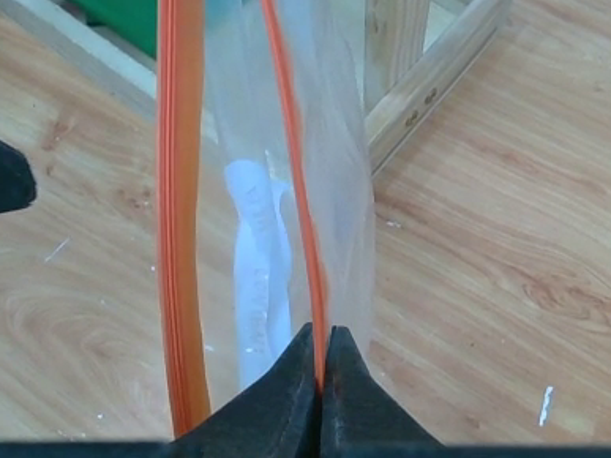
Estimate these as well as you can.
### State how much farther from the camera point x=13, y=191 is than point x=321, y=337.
1.2 in

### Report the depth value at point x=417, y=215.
17.1 in

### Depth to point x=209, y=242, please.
17.1 in

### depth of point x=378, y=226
16.9 in

